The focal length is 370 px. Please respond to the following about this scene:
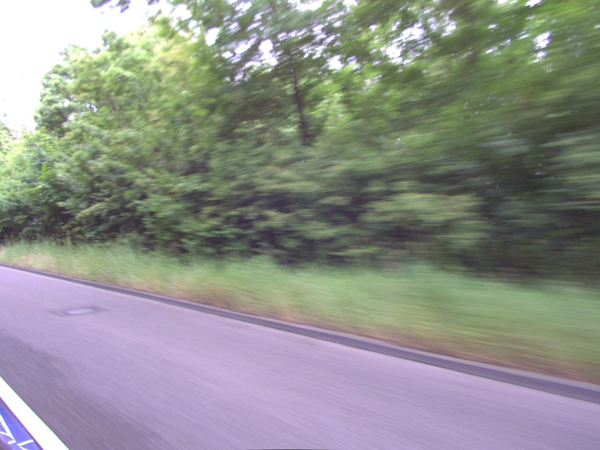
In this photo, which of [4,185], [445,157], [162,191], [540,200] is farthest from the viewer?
[4,185]

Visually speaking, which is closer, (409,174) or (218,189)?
(409,174)

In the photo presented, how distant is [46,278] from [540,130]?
14.0m

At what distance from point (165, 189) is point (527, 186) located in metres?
8.85

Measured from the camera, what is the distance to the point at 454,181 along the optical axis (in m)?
7.29

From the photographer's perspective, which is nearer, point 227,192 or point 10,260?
point 227,192

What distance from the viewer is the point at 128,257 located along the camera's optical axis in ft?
34.2

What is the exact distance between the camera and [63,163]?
16.3m

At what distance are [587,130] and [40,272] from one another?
15.5 metres

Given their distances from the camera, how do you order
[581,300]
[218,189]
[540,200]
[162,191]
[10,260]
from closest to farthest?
[581,300] → [540,200] → [218,189] → [162,191] → [10,260]

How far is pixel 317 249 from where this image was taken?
8276 mm

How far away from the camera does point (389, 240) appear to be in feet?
22.8

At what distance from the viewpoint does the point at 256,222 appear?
911cm

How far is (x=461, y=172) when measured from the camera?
657 cm

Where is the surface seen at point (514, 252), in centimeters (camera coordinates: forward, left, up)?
(714, -403, -51)

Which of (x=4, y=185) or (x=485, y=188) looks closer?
(x=485, y=188)

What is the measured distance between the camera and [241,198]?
881 centimetres

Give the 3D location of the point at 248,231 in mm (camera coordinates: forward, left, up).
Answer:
(9187, 1261, -154)

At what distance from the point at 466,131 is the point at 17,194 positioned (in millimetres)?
21086

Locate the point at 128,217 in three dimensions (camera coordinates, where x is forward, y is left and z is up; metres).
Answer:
(13.10, 6.08, 0.25)

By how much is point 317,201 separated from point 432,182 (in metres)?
3.44

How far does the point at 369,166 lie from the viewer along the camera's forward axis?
734 centimetres

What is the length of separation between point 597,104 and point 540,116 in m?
0.77
